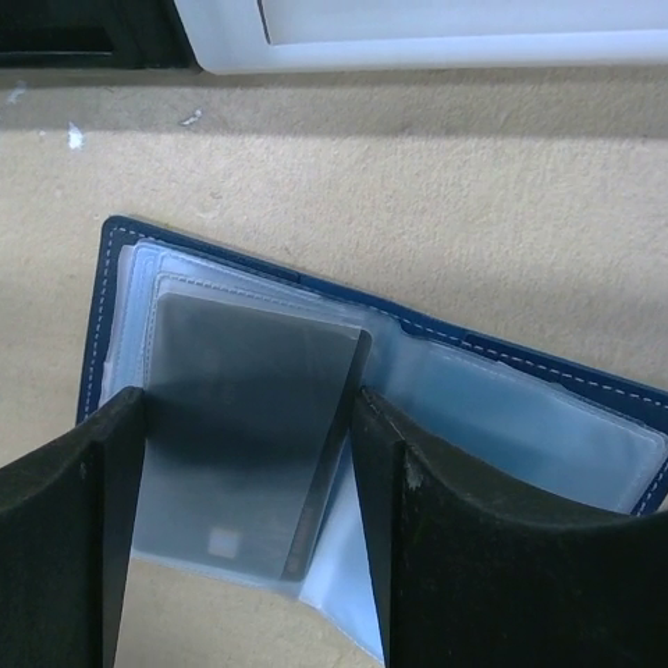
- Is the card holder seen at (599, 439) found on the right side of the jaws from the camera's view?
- Yes.
